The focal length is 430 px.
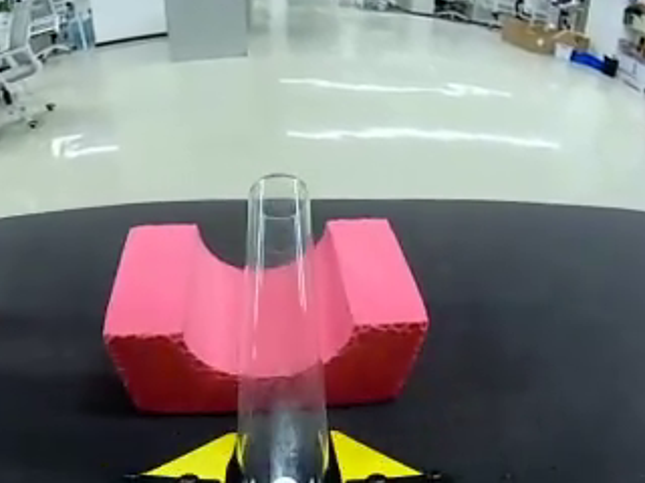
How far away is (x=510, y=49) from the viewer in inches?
175.01

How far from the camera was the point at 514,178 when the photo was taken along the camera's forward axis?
79.75 inches

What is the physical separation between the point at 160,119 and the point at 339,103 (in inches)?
43.44

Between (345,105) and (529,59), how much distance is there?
9.972 ft

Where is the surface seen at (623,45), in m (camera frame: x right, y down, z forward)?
(3.944, -2.676, 4.102)

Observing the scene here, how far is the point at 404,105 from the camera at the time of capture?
2.658 meters

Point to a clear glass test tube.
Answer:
(279, 320)

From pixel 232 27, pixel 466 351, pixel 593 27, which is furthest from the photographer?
pixel 593 27

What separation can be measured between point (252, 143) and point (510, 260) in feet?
6.659

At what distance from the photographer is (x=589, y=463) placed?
10.4 cm

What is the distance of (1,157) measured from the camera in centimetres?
201.1

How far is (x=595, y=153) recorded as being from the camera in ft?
8.082

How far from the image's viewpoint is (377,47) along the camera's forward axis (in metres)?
3.824

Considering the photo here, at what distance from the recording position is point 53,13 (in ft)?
12.084

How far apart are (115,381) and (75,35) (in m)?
5.480

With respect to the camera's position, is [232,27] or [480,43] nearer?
[232,27]

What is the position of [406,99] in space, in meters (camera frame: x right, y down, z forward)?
(0.569, -0.968, 2.745)

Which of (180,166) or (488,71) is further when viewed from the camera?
(488,71)
